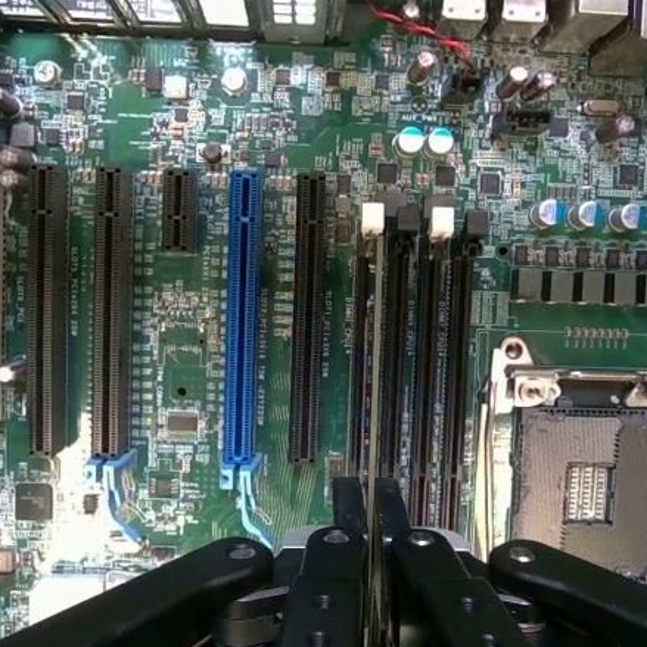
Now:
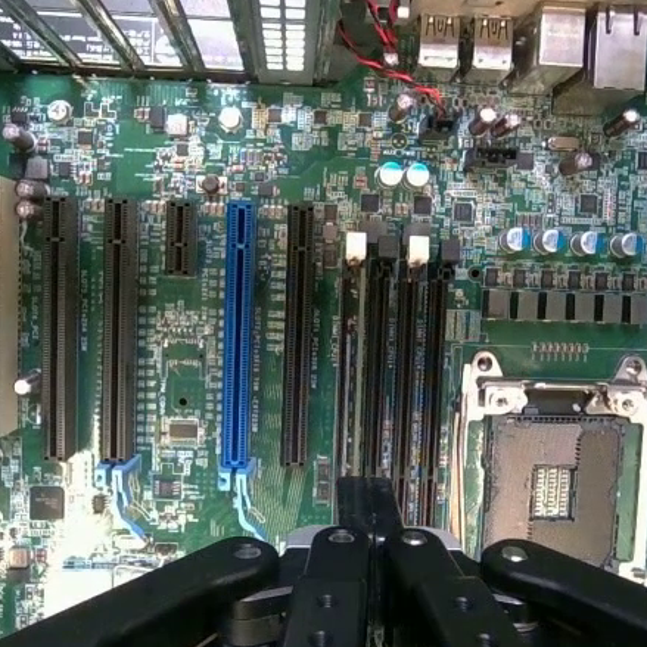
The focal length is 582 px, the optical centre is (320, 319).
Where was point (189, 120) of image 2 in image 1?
[189, 82]
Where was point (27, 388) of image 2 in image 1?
[10, 375]
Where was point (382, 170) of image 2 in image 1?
[401, 136]
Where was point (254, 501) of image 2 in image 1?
[259, 501]
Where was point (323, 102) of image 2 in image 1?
[336, 62]
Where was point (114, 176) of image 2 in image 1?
[107, 144]
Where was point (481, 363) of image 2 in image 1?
[509, 350]
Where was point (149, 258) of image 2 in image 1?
[145, 234]
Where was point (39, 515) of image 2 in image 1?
[24, 514]
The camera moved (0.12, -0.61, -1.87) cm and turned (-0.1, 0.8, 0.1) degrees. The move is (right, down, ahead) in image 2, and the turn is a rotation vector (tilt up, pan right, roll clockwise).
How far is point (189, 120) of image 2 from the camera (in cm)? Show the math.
Same point in image 1: (189, 82)
Lens distortion: small
Without the rotation = (189, 82) rotated by (0.1, -0.8, -0.1) degrees = (180, 80)
Shift in y = 80 - 120 = -40 px
Pixels from centre = 80 - 319 = -239 px
Depth = (focal length * move down - pixels from centre * move ahead) / shift = (582 * (-0.61) - (-239) * (-1.87)) / (-40) = (-355.02 - 446.93) / (-40) = -801.95 / (-40) = 20.0 cm
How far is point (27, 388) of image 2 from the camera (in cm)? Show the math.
Same point in image 1: (10, 375)
Lens distortion: small
Without the rotation = (10, 375) rotated by (0.1, -0.8, -0.1) degrees = (0, 375)
Shift in x = 0 - 27 = -27 px
Pixels from centre = 0 - 320 = -320 px
Depth = (focal length * move right - pixels from centre * move ahead) / shift = (582 * 0.12 - (-320) * (-1.87)) / (-27) = (69.84 - 598.4) / (-27) = -528.56 / (-27) = 19.6 cm
